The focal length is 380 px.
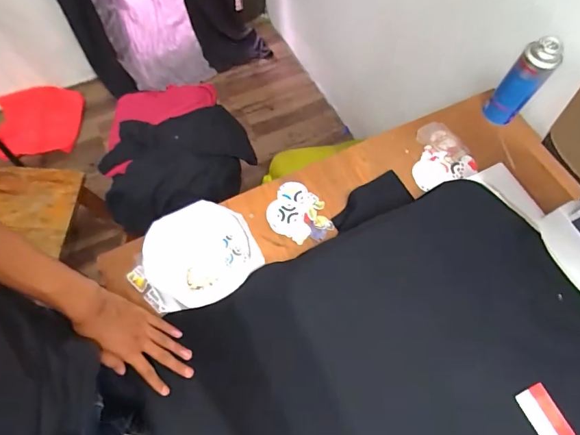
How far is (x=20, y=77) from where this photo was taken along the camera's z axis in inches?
66.60

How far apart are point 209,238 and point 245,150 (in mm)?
486

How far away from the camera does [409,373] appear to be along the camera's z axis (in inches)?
20.44

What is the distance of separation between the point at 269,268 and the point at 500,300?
0.343 m

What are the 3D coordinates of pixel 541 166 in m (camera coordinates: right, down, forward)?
(0.550, -0.111, 0.833)

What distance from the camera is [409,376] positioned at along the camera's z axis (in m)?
0.518

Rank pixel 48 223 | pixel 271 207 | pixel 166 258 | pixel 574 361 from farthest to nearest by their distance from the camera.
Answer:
pixel 48 223 > pixel 271 207 > pixel 166 258 > pixel 574 361

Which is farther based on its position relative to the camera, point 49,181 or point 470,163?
point 49,181

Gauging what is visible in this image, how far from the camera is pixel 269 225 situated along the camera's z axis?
0.720 m

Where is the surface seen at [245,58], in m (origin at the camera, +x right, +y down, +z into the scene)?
(-0.239, -0.852, 2.065)

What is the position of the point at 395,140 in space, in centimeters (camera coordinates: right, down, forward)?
(21.9, -15.9, 79.5)

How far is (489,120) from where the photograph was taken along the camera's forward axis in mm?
828

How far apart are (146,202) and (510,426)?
0.926 meters

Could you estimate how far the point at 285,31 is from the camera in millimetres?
2278

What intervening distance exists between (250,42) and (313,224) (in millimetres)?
1632

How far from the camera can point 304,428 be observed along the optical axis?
522 millimetres

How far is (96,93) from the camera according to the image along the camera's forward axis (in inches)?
72.39

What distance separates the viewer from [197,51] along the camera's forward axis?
194.4 centimetres

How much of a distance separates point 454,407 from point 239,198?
1.592ft

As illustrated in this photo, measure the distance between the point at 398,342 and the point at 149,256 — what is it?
0.420 m

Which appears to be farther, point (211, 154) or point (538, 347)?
point (211, 154)

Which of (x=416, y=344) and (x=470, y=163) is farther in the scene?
(x=470, y=163)

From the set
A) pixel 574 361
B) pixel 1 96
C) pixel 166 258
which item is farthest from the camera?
pixel 1 96
